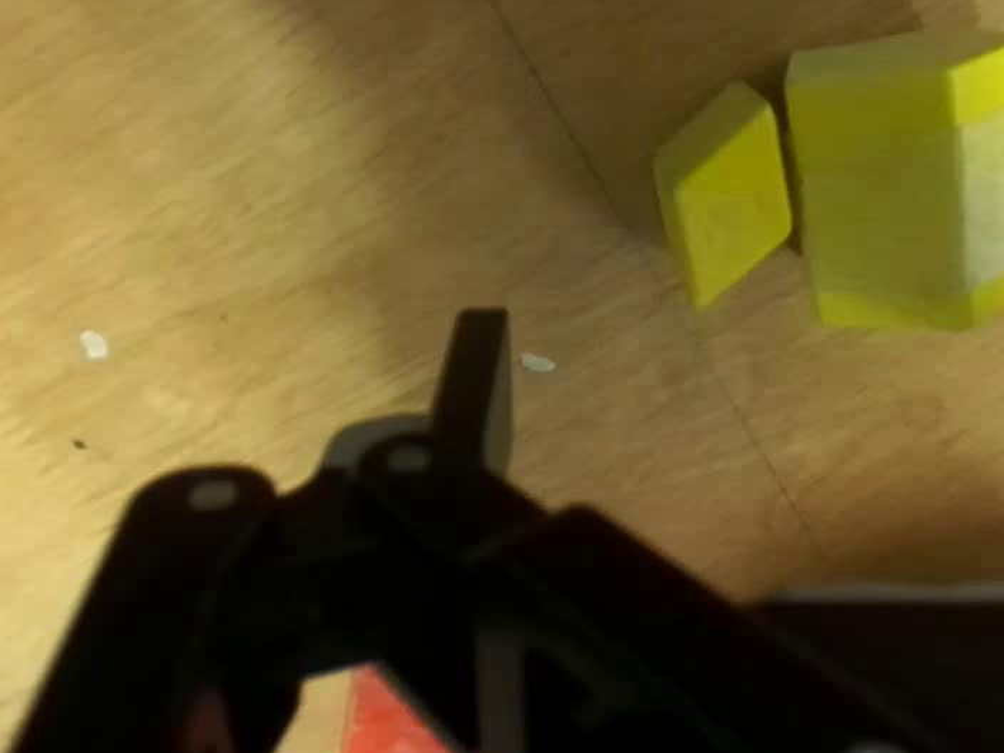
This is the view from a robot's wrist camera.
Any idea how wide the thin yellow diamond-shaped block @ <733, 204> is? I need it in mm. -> About 22 mm
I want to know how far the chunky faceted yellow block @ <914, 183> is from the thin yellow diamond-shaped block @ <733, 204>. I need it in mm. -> About 28 mm
